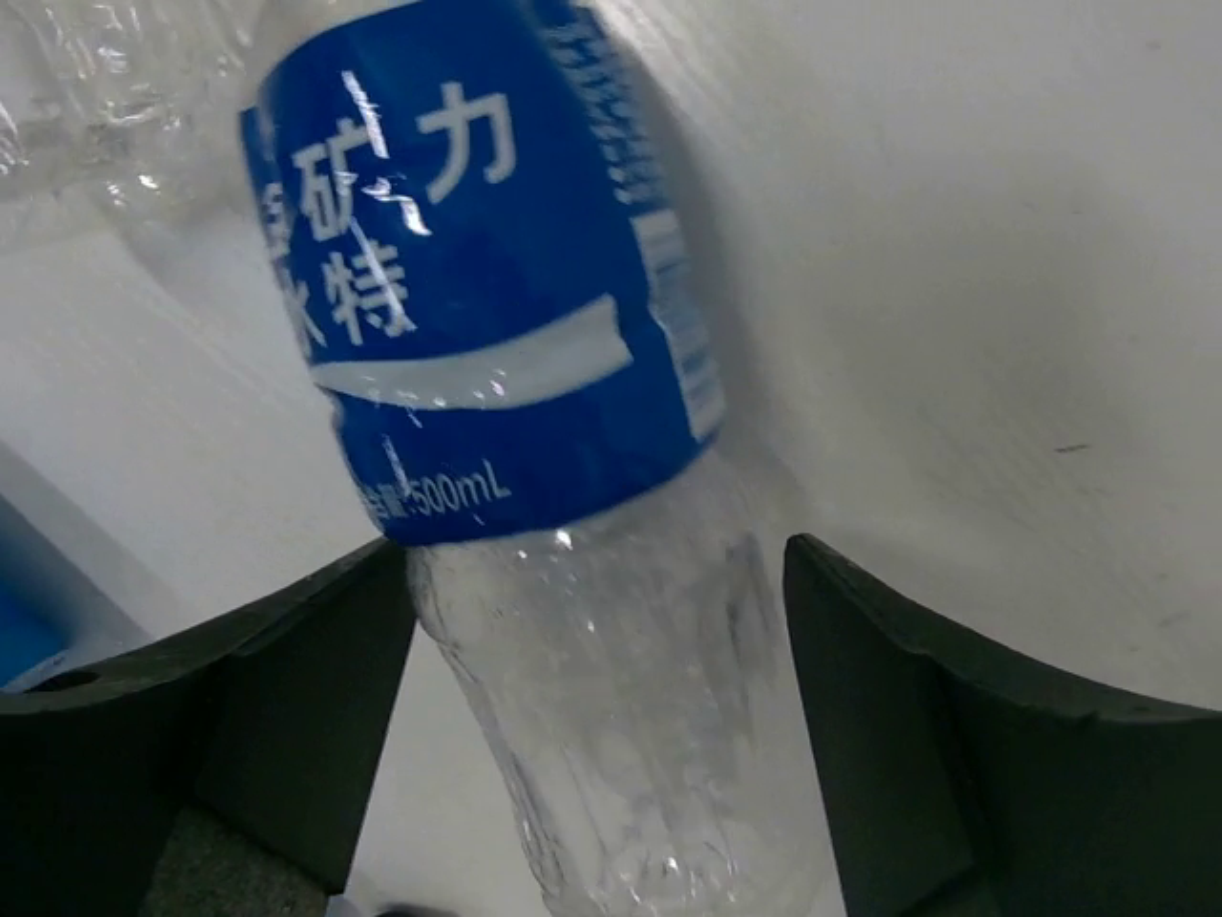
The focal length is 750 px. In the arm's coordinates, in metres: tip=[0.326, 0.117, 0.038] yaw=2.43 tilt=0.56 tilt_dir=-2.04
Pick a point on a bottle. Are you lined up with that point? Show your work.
Bottle: at (472, 228)
Spot straight below the gripper: (618, 503)
Error right in the picture ≈ -0.010 m
Error up in the picture ≈ 0.063 m
Picture right, in the arm's axes = (cos(yaw), sin(yaw)) = (cos(2.43), sin(2.43)) = (-0.757, 0.653)
Picture up, in the arm's axes = (-sin(yaw), cos(yaw)) = (-0.653, -0.757)
Move = error right × picture right + error up × picture up = -0.010 × (-0.757, 0.653) + 0.063 × (-0.653, -0.757) = (-0.034, -0.054) m
Goal = tip + move = (0.326, 0.117) + (-0.034, -0.054) = (0.292, 0.063) m
Length of the move = √((-0.034)² + (-0.054)²) = 0.064 m
Lined up (within 0.02 m)? 0.064 ≥ 0.02, so no
